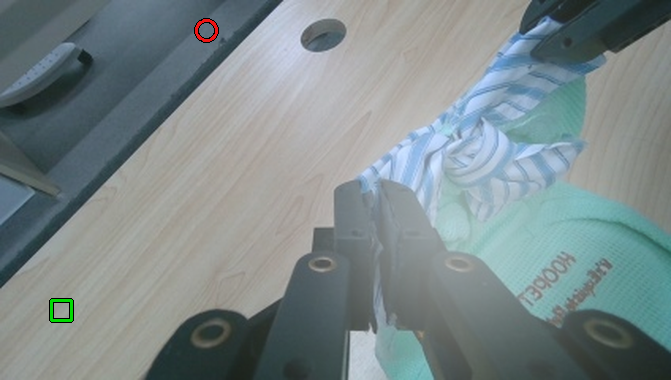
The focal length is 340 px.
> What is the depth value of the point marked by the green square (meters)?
0.282 m.
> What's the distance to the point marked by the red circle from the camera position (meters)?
1.326 m.
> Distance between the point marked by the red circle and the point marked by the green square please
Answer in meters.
1.296 m.
